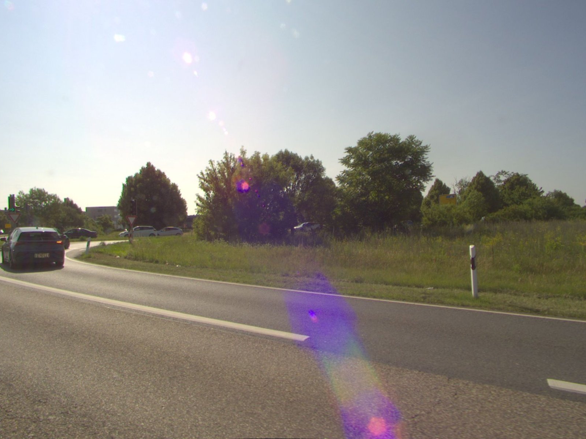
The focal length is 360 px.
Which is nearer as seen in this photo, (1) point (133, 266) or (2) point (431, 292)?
(2) point (431, 292)

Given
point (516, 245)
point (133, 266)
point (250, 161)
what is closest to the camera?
point (133, 266)

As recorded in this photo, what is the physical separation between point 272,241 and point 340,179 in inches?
713

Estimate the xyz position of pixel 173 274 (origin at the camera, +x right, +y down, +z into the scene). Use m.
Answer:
(-3.95, 1.74, 11.67)

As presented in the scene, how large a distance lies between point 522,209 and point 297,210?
35131mm

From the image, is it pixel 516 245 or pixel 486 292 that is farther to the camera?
pixel 516 245

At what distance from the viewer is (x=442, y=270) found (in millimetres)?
11735

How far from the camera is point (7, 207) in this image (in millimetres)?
25295

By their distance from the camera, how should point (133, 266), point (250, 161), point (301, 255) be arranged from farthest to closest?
1. point (250, 161)
2. point (301, 255)
3. point (133, 266)

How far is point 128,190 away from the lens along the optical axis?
50.7 metres

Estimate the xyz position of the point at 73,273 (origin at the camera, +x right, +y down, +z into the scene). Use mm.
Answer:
(-7304, 1720, 11543)

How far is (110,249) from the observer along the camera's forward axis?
2045cm

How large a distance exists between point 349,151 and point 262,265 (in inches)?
962

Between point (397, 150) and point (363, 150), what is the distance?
2997 mm

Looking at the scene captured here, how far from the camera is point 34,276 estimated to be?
1064 centimetres

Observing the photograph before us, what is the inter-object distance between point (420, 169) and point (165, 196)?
114 ft

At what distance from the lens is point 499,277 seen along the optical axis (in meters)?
10.5

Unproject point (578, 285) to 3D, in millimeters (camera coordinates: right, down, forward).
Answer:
(6619, 1482, 8739)

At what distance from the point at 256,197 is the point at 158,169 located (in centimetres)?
3304

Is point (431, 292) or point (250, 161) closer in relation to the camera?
point (431, 292)

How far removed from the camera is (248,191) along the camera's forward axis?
27864mm

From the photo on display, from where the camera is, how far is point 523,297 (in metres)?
8.53

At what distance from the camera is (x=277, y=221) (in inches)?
1074
